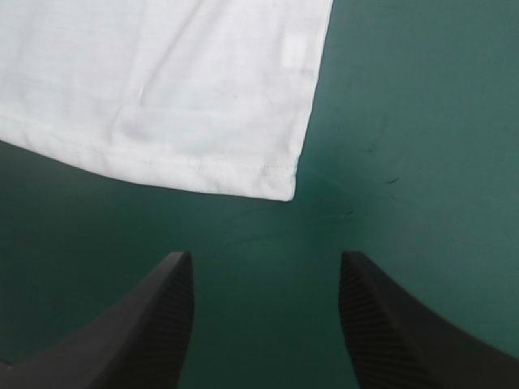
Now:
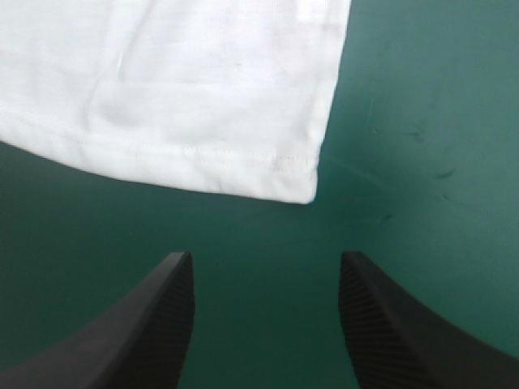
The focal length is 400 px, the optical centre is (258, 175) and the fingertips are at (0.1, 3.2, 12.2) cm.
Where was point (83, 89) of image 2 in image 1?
[109, 112]
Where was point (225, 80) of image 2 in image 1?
[224, 108]
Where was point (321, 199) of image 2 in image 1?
[297, 199]
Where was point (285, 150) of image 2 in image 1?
[270, 160]
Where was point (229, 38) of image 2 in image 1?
[229, 77]
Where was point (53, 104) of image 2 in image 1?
[82, 123]
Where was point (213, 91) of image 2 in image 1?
[215, 116]
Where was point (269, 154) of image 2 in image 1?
[258, 163]
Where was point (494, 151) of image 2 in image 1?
[427, 164]
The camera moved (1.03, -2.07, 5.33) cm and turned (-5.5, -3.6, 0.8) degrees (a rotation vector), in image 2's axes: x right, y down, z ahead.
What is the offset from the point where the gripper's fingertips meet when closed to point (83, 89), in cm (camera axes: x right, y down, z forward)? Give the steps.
Same point in image 1: (109, 112)
Lens distortion: small
Without the rotation = (109, 112) rotated by (5.5, 3.6, -0.8) degrees = (133, 76)
Parallax in x = 133 - 83 = 50 px
Pixels from centre = 133 - 258 = -125 px
Depth = (focal length × move right - pixels from centre × move ahead) / parallax = (400 × 1.03 - (-125) × 5.33) / 50 = (412 - (-666.25)) / 50 = 1078.25 / 50 = 21.6 cm
Right of the camera ≈ -9.3 cm
Down from the camera ≈ -4.6 cm
From the fingertips = (right, down, depth) - fingertips = (-9.3, -4.6, 21.6) - (0.1, 3.2, 12.2) = (-9.4, -7.8, 9.4) cm
Would closing now pinch that exact spot? no
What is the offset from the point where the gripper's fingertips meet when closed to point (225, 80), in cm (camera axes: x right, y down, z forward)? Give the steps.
Same point in image 1: (224, 108)
Lens distortion: small
Without the rotation = (224, 108) rotated by (5.5, 3.6, -0.8) degrees = (248, 68)
Parallax in x = 248 - 225 = 23 px
Pixels from centre = 248 - 258 = -10 px
Depth = (focal length × move right - pixels from centre × move ahead) / parallax = (400 × 1.03 - (-10) × 5.33) / 23 = (412 - (-53.3)) / 23 = 465.3 / 23 = 20.2 cm
Right of the camera = (x - centre x) × depth / focal length = (225 - 258) × 20.2 / 400 = -1.7 cm
Down from the camera = (y - centre y) × depth / focal length = (80 - 175) × 20.2 / 400 = -4.8 cm
From the fingertips = (right, down, depth) - fingertips = (-1.7, -4.8, 20.2) - (0.1, 3.2, 12.2) = (-1.8, -8.0, 8.0) cm
Would closing now pinch that exact spot? no
